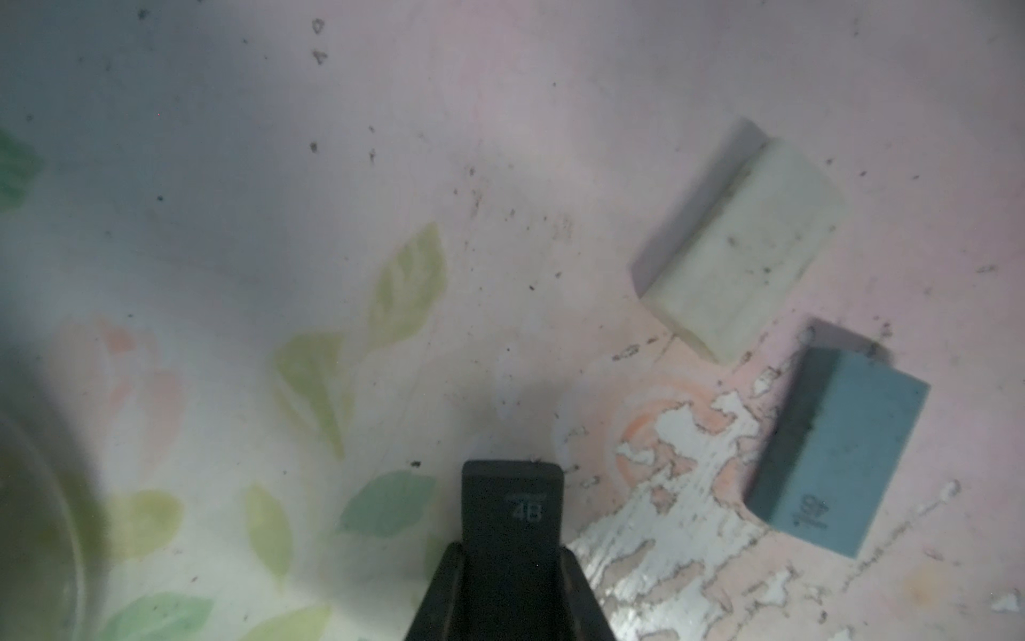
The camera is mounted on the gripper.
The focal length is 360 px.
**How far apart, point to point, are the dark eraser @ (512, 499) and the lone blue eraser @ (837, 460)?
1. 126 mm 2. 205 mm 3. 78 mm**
3.

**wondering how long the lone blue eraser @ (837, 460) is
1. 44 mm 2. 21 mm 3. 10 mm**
1.

